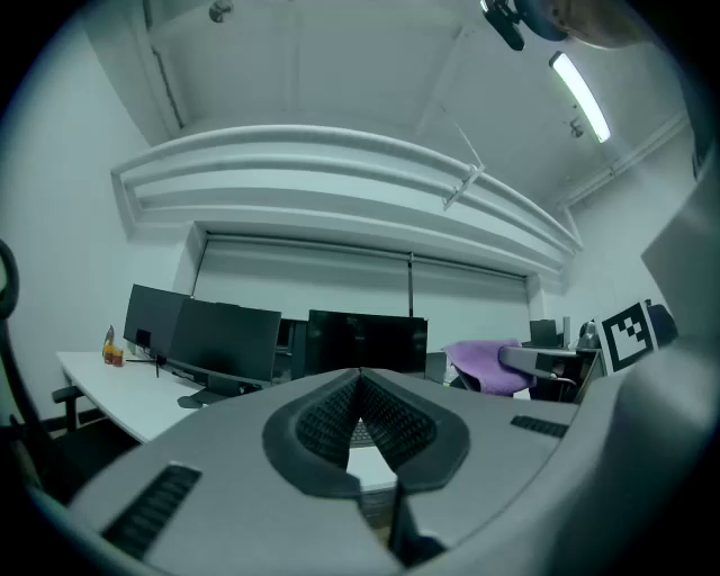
### distance camera the point at column 421, row 230
Give it in metres. Leave out the unit.
1.33

### What is the distance between the camera and the point at column 406, row 197? Give it in metres. Leave out the unit.
1.22

### how far is the point at column 455, row 315 from the point at column 311, row 145 in real life
Give it in metres. Leave out the unit.
1.98

### What's the depth of the point at column 352, row 255 in this frame? Give it in metres. Leave out the unit.
1.38

### So how far away from us is the point at column 317, row 164 in this picture? Give it in metres. Leave out the unit.
0.87

### What's the depth to the point at column 311, row 145? Give it in metres. Leave out the unit.
1.20

### I want to know how far the point at column 455, row 315 is from the camera. Give it in metres. Leave out the unit.
1.42

